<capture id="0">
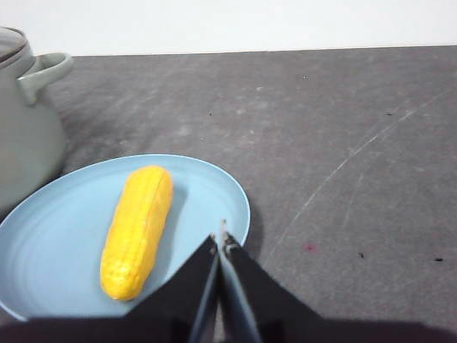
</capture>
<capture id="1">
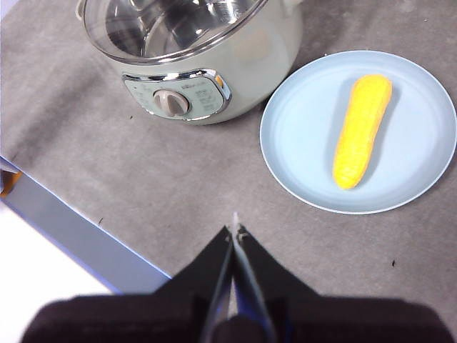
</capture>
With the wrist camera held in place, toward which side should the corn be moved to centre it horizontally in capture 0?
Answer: right
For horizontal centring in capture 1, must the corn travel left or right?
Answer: left
